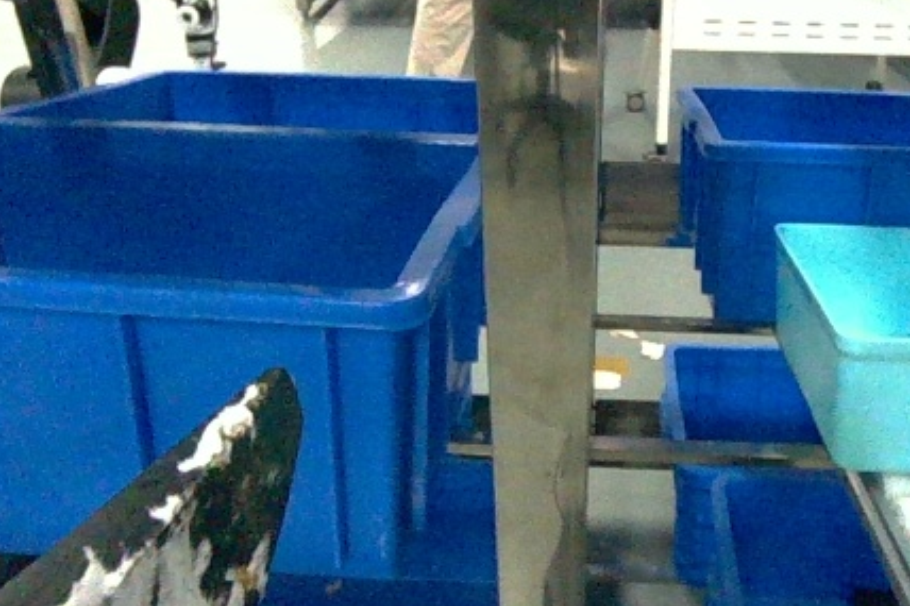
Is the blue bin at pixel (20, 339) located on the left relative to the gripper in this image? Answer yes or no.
Yes.

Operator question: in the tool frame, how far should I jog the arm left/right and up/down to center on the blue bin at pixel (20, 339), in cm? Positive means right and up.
(-27.9, -20.4)

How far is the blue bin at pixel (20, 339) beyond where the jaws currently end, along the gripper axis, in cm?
25.3

